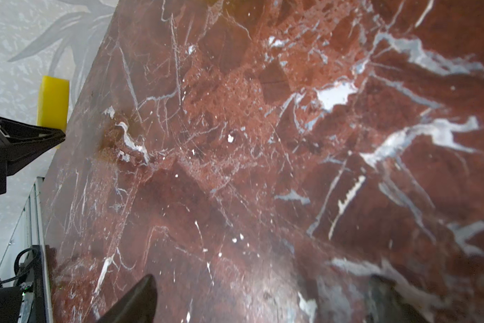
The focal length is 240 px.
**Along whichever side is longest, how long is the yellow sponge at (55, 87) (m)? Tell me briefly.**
I make the yellow sponge at (55, 87) about 0.069 m.

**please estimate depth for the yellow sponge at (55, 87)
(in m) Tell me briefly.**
Approximately 0.343 m.

